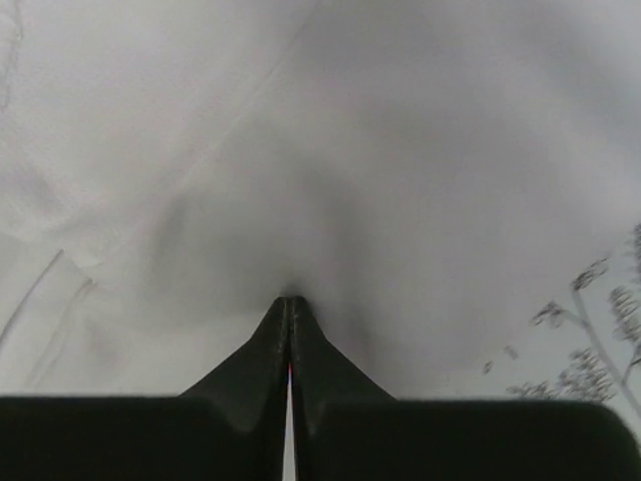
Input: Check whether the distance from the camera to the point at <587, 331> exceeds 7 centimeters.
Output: yes
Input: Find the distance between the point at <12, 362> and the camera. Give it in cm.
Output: In this image, the depth of the point at <12, 362> is roughly 17.1 centimeters.
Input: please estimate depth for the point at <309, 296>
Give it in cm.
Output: The z-distance from the camera to the point at <309, 296> is 14.9 centimeters.
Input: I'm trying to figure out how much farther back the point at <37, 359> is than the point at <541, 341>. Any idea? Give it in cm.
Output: The depth of the point at <37, 359> minus the depth of the point at <541, 341> comes out to 2.3 centimeters.
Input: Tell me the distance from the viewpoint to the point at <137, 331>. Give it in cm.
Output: The depth of the point at <137, 331> is 16.0 centimeters.
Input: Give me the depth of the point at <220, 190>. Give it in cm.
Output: The camera's distance to the point at <220, 190> comes out to 14.0 centimeters.
